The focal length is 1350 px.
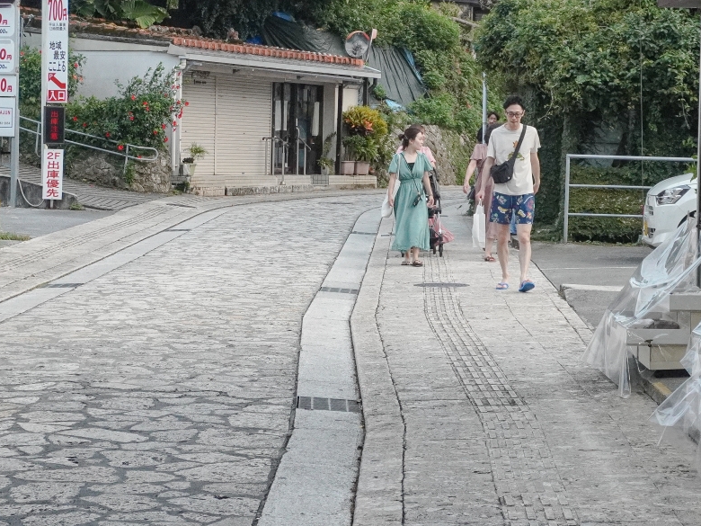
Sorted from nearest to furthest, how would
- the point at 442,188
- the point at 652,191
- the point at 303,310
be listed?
the point at 303,310
the point at 652,191
the point at 442,188

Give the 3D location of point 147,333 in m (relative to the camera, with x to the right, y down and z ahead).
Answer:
(-1.63, 0.56, 11.00)

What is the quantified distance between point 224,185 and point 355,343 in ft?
70.4

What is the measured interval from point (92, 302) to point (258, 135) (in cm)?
2207

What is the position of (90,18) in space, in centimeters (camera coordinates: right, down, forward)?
(-645, -607, 3351)

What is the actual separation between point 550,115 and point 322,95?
18024 mm

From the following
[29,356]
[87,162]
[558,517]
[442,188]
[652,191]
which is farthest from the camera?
[442,188]

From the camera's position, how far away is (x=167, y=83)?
29.6 meters

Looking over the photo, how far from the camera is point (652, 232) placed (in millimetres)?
17473

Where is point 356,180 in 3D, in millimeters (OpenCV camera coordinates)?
(167, -2309, 37663)

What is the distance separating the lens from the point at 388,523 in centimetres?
555

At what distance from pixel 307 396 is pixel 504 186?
19.0 ft

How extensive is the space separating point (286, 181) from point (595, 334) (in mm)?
26195

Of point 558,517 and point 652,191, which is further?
point 652,191

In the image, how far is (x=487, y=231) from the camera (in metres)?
17.9

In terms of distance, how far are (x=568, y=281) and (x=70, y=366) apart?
7.07 metres

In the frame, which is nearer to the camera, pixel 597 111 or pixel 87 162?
pixel 597 111

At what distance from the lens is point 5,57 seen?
1941 centimetres

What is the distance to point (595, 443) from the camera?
699 cm

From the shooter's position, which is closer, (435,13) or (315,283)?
(315,283)

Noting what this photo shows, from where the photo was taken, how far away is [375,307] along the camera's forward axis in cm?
1287

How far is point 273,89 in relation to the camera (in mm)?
35212

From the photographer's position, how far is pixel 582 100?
19.7m
